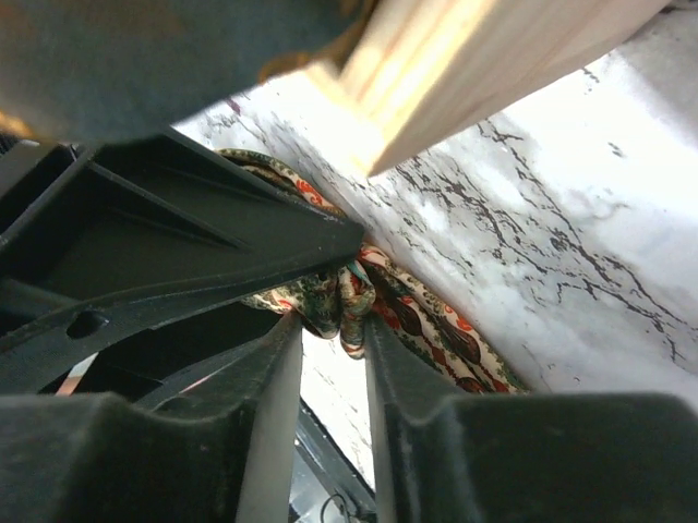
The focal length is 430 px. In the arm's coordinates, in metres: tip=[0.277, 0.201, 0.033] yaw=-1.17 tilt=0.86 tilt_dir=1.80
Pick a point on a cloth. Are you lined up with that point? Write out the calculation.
Cloth: pixel (333, 302)
Going straight down, the gripper lands at: (376, 291)
Error right in the picture ≈ -0.001 m
Error up in the picture ≈ 0.007 m (as if seen from straight overhead; perspective puts the point's pixel below the landing spot)
Picture right, in the arm's axes = (cos(yaw), sin(yaw)) = (cos(-1.17), sin(-1.17)) = (0.390, -0.921)
Picture up, in the arm's axes = (-sin(yaw), cos(yaw)) = (0.921, 0.390)
Move = error right · picture right + error up · picture up = -0.001 · (0.390, -0.921) + 0.007 · (0.921, 0.390) = (0.006, 0.004) m
Target = tip + move = (0.277, 0.201) + (0.006, 0.004) = (0.283, 0.205) m
Distance to move = √(0.006² + 0.004²) = 0.007 m
Lined up (within 0.02 m)? 0.007 < 0.02, so yes
